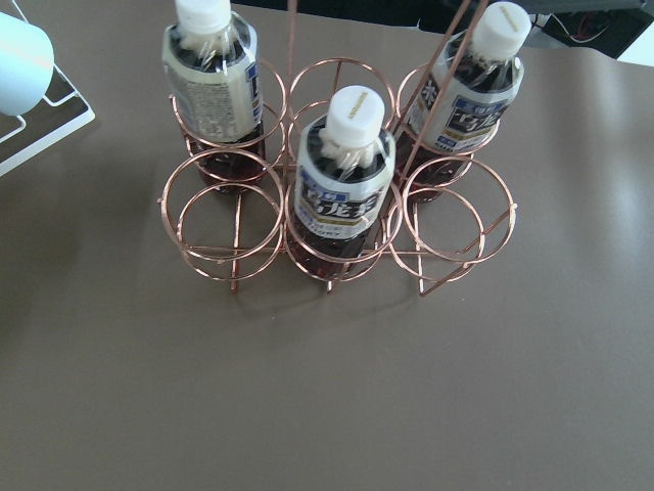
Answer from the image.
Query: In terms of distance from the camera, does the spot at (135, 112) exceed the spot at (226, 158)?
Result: yes
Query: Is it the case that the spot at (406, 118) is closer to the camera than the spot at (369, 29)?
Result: yes
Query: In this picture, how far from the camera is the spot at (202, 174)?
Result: approximately 45 centimetres
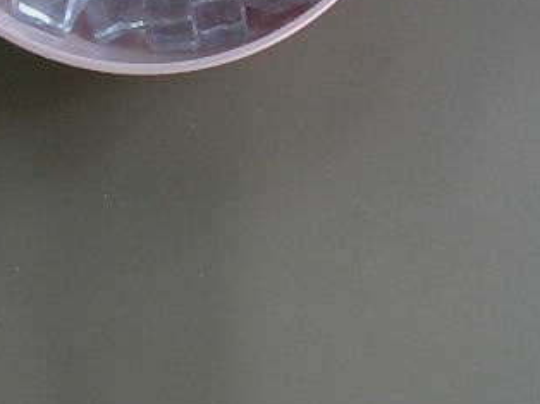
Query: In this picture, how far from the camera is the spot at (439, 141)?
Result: approximately 36 centimetres
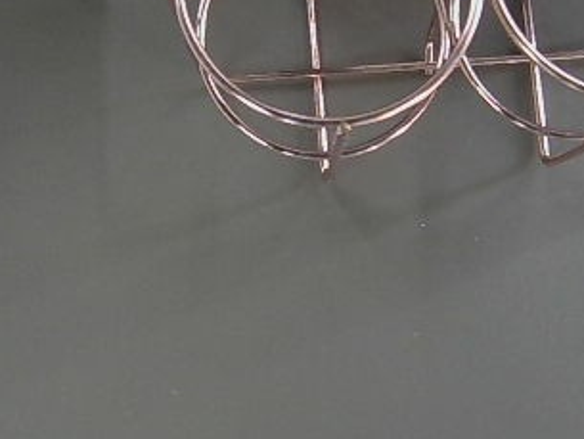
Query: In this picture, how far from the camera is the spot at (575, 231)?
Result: approximately 36 centimetres
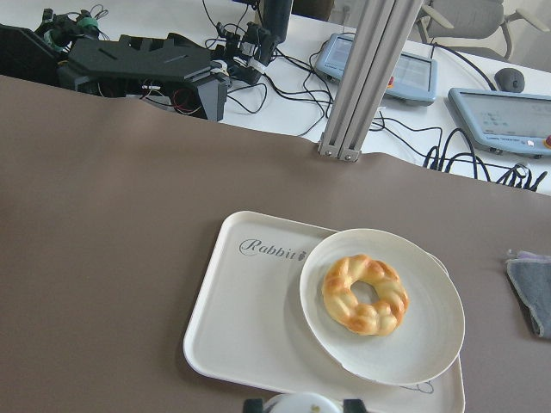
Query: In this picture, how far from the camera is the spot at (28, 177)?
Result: approximately 54 centimetres
